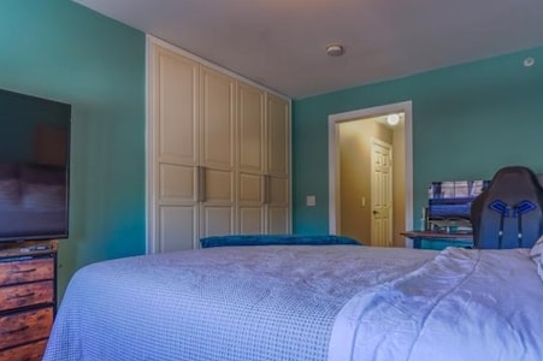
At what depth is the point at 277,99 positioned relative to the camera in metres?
4.86

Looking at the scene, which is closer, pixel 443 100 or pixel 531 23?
pixel 531 23

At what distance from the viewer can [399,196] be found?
687 cm

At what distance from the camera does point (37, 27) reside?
2.59 meters

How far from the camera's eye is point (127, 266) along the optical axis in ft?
4.51

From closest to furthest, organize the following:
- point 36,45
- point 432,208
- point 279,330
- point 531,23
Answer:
point 279,330 → point 36,45 → point 531,23 → point 432,208

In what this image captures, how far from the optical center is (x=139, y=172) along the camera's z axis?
10.3ft

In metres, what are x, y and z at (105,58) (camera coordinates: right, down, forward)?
(-1.29, -0.94, 2.98)

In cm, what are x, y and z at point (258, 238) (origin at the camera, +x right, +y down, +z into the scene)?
(-9, 40, 246)

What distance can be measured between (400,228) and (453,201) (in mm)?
3646

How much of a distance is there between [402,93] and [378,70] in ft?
1.42

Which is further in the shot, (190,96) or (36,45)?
(190,96)

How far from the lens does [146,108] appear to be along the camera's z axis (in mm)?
3238

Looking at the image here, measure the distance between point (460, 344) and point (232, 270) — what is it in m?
0.78

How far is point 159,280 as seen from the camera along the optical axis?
1139 mm

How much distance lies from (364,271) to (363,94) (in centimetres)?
364

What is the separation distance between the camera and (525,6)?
2.81 m

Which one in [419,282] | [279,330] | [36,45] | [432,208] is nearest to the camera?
[279,330]

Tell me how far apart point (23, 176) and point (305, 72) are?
114 inches

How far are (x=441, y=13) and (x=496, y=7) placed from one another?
385mm

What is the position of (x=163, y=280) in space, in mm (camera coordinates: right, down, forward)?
(-336, 315, 1135)

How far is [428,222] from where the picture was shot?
12.1 feet
